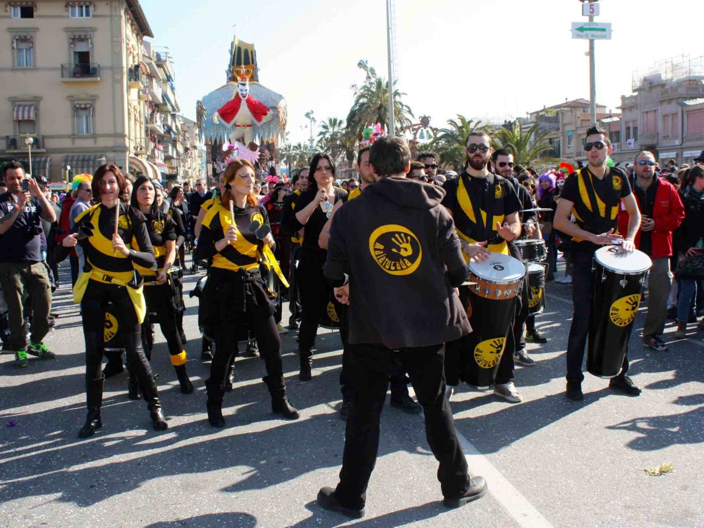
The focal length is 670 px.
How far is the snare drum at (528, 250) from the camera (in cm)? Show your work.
Opposite edges: (513, 243), (545, 243)
True span ≈ 28.6 cm
Span in pixels = 545 − 513 = 32 px
Depth = focal length × true span / span in pixels = 670 × 28.6 / 32 = 598.8 cm
